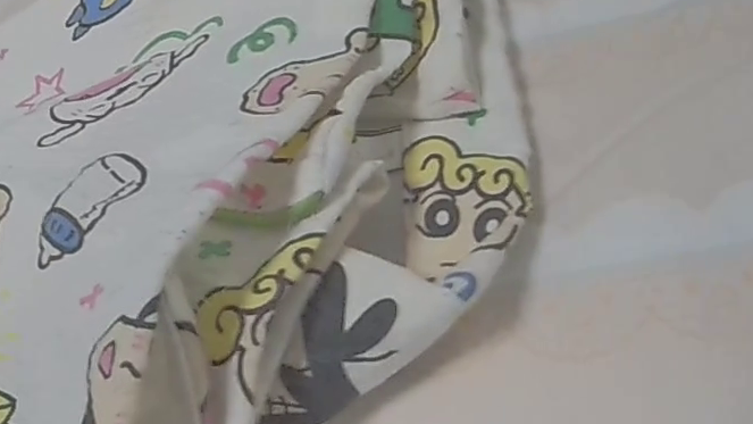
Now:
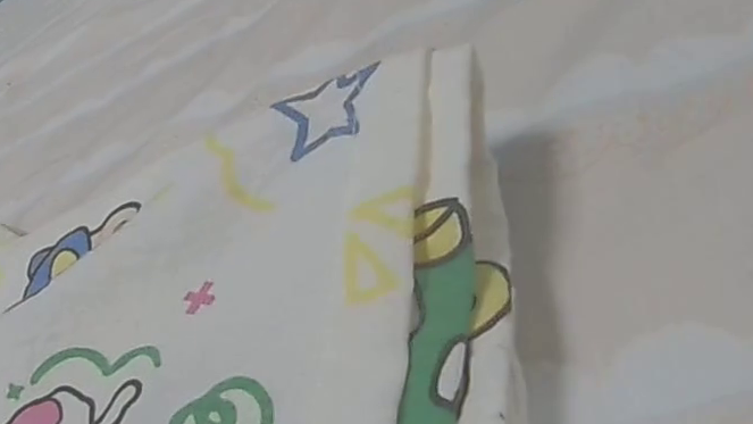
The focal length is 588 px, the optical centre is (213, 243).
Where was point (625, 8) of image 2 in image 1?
out of view
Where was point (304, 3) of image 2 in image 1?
out of view
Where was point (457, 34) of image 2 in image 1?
out of view
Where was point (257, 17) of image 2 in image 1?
out of view
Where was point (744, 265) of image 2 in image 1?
out of view
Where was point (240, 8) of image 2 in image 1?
out of view
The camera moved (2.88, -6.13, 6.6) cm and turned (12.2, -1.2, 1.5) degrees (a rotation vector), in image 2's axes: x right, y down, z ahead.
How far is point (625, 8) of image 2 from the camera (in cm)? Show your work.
Same point in image 1: out of view, so can't triangulate
Depth ≈ 13.8 cm
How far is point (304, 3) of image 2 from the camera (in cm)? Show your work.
Same point in image 1: out of view, so can't triangulate
Depth ≈ 26.0 cm
